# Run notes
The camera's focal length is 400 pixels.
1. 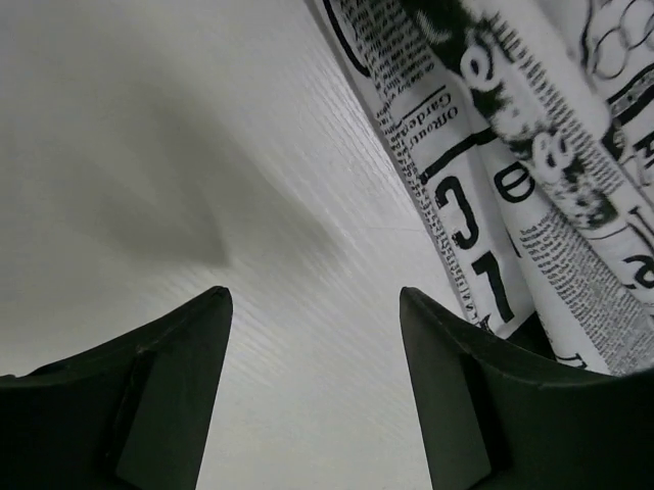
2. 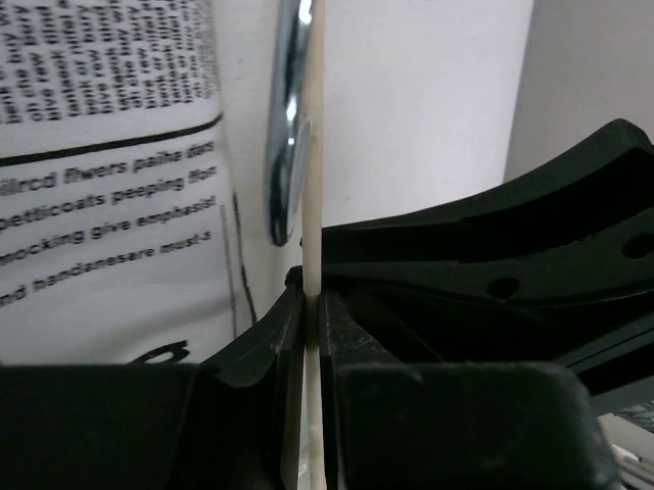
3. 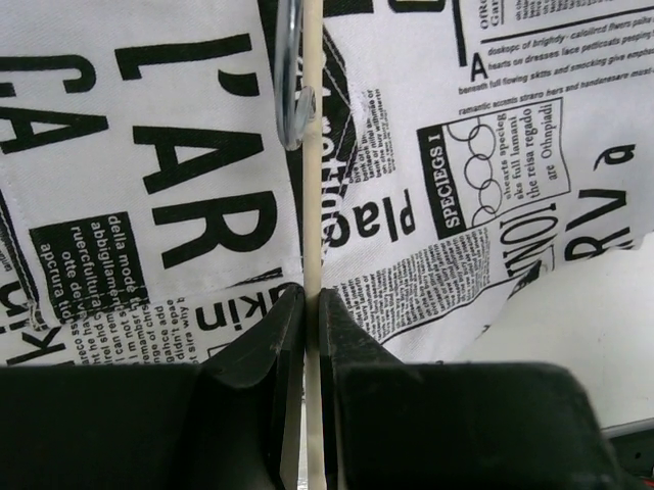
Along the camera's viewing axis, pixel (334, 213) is 190 millimeters out.
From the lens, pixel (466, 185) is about 207 millimeters away.
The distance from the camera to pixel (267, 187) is 179 millimeters.
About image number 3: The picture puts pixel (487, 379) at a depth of 33 millimeters.
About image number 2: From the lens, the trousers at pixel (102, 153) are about 103 millimeters away.
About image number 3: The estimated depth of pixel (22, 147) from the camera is 150 millimeters.
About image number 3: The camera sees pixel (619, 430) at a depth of 347 millimeters.
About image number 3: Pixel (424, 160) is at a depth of 198 millimeters.
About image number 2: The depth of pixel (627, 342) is 98 millimeters.
